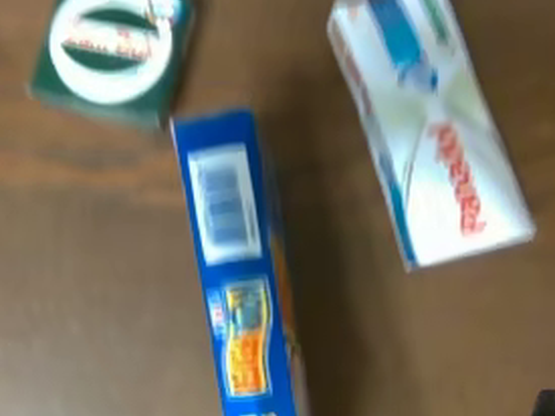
Operator: Calculate the distance from the green square packet near (109,41) to the point at (545,309). In millimetres, please.
Robot: ~230 mm
Operator: Calculate the distance from the blue-and-white box near (247,324) to the small white box near (432,124). In millimetres, please.
Robot: ~132 mm
Operator: Calculate the distance from the point at (69,283) to the point at (368,110). In millimetres, please.
Robot: ~159 mm
Operator: Calculate the distance from the point at (374,251) to the point at (545,13). In millimetres, please.
Robot: ~140 mm
Operator: Calculate the distance from the point at (79,5) to the point at (233,332). In millimetres, please.
Robot: ~183 mm
